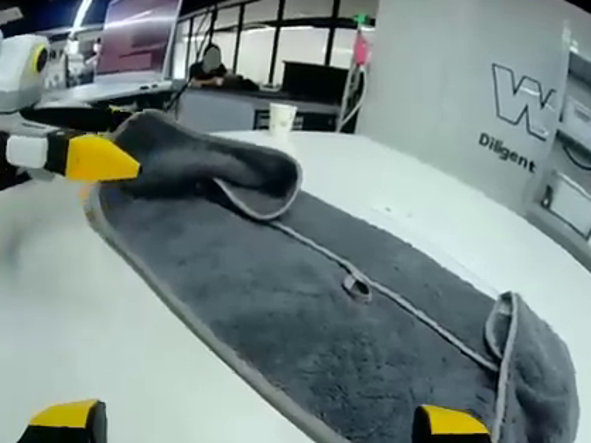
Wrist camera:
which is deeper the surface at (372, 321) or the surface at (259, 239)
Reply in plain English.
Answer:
The surface at (259, 239) is further.
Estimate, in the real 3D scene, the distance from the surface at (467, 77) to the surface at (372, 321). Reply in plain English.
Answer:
It comes to 266.8 cm.
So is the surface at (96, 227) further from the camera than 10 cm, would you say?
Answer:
Yes.
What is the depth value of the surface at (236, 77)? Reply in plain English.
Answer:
That's 266.7 cm.
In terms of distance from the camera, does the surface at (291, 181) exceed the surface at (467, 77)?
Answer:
No.
